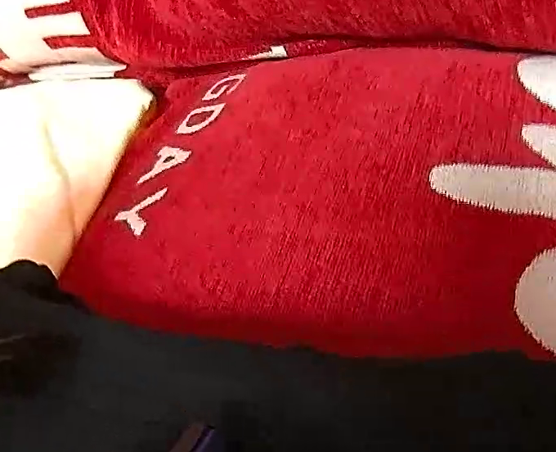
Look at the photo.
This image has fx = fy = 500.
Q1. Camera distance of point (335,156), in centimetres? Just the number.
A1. 24.1

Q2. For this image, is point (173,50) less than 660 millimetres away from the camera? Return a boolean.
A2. True

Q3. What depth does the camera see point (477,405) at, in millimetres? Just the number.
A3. 124

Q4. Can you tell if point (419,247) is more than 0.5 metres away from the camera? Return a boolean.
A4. False

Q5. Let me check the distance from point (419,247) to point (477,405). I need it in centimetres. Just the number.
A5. 7.9

